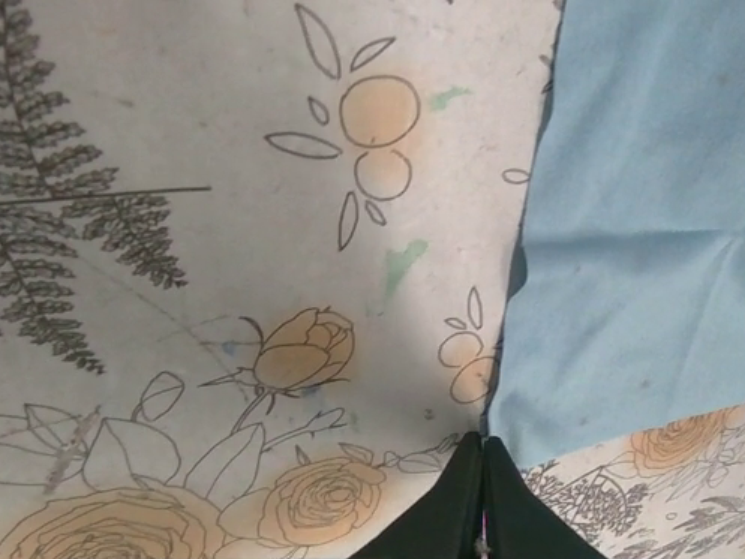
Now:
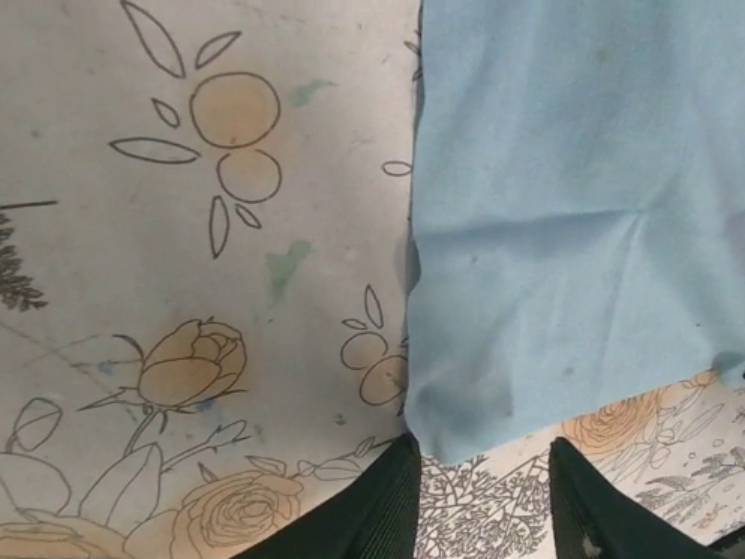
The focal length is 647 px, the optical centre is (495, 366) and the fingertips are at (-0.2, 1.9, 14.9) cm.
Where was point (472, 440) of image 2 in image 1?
[546, 444]
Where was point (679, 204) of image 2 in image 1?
out of view
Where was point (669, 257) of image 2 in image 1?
out of view
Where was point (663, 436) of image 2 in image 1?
[723, 456]
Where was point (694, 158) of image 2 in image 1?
out of view
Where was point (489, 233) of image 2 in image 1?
[592, 244]
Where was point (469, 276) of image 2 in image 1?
[569, 285]
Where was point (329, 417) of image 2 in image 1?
[419, 411]
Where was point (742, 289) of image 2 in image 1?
out of view
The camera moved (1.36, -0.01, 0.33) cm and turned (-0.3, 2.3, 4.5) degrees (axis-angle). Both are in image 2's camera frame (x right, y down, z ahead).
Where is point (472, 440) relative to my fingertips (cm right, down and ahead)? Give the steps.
Same point in image 1: (546, 444)
Lens distortion: small
With the camera's turn undone = (546, 444) rotated by (0.3, -2.3, -4.5) degrees = (526, 437)
Parallax in x = 526 - 472 = 54 px
Pixels from centre = 526 - 495 = 31 px
Depth = (focal length * move right - pixels from centre * move ahead) / parallax = (647 * 1.36 - 31 * 0.33) / 54 = (879.92 - 10.23) / 54 = 869.69 / 54 = 16.1 cm
Right of the camera = (x - centre x) * depth / focal length = (472 - 495) * 16.1 / 647 = -0.6 cm
Down from the camera = (y - centre y) * depth / focal length = (440 - 366) * 16.1 / 647 = 1.8 cm
Offset = (right, down, depth) - fingertips = (-0.6, 1.8, 16.1) - (-0.2, 1.9, 14.9) = (-0.4, -0.1, 1.2) cm
Between the fingers? maybe
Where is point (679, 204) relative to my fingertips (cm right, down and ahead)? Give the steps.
Same point in image 1: out of view, so can't triangulate
Estimated depth ≈ 15.2 cm
Right of the camera = (x - centre x) * depth / focal length = (679 - 495) * 15.2 / 647 = 4.3 cm
Down from the camera = (y - centre y) * depth / focal length = (204 - 366) * 15.2 / 647 = -3.8 cm
Offset = (right, down, depth) - fingertips = (4.3, -3.8, 15.2) - (-0.2, 1.9, 14.9) = (4.5, -5.7, 0.3) cm
Between the fingers? no
